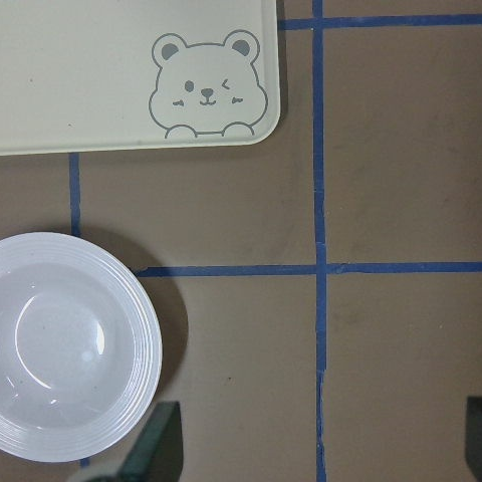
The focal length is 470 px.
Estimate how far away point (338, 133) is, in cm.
45.5
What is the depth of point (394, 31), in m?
0.45
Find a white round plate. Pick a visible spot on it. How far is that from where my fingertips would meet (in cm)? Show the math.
Where the fingertips would meet: pixel (320, 409), depth ≈ 16.0 cm
White round plate: pixel (61, 338), depth ≈ 47.1 cm
Forward = object depth - fingertip depth = 47.1 - 16.0 = 31.1 cm
Right of the fingertips ≈ -23.8 cm
Down from the fingertips ≈ 4.1 cm
Total distance = √(forward² + right² + down²) = √(31.1² + (-23.8)² + 4.1²) = 39.4 cm
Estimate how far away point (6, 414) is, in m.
0.46
